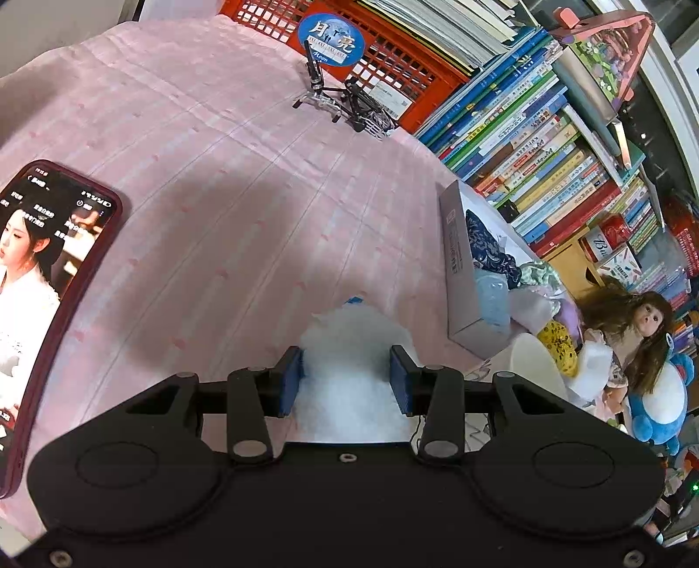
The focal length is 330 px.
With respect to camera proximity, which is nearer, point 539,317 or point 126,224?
point 126,224

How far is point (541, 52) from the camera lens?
332 mm

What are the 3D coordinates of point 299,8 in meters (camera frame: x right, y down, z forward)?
(-0.072, -0.393, 0.357)

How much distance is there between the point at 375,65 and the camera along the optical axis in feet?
1.338

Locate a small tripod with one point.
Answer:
[340, 100]

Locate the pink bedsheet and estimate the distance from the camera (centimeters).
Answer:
(210, 183), 20.0 centimeters

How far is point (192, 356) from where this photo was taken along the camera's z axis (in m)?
0.140

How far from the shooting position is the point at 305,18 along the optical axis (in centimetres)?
36.7

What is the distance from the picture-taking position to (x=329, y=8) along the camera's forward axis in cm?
35.0

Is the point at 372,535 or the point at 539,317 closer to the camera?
the point at 372,535

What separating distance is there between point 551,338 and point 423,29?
1.367 feet

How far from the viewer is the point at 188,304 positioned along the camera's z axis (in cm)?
15.2

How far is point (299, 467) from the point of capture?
2.16 inches

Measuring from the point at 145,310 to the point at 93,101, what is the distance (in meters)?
0.184

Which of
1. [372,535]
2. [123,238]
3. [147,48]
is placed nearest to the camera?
[372,535]

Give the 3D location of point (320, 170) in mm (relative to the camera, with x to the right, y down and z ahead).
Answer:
(-24, -93, 281)

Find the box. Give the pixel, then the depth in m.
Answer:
(459,271), 0.291 m

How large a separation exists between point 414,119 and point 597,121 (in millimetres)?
338

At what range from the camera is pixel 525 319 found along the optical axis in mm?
283

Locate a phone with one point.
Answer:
(39,306)

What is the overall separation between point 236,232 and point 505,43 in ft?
1.479
